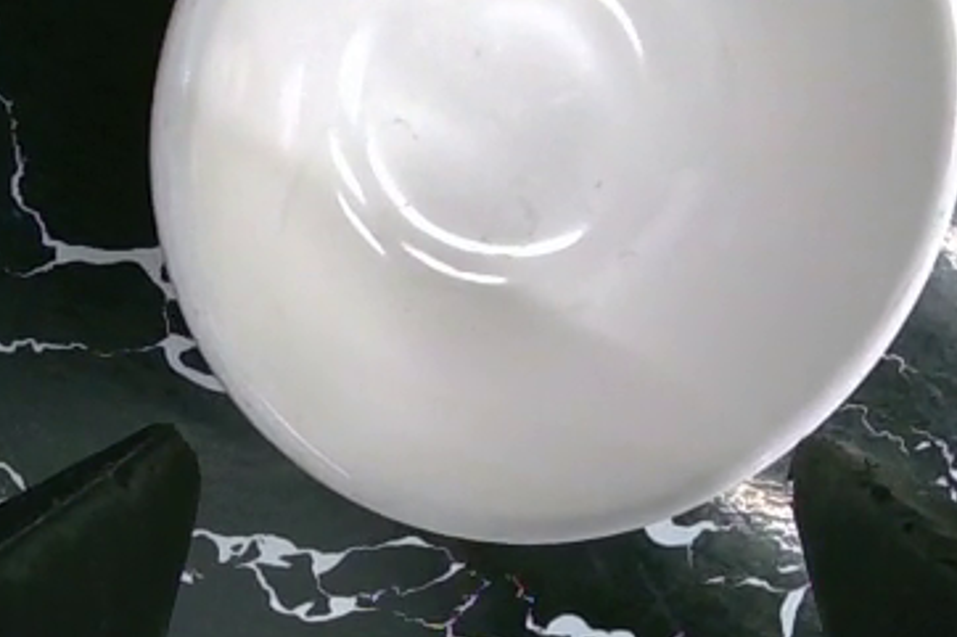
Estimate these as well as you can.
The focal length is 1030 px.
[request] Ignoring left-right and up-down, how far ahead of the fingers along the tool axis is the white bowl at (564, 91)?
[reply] 6.8 centimetres ahead.
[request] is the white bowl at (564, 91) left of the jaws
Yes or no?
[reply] no
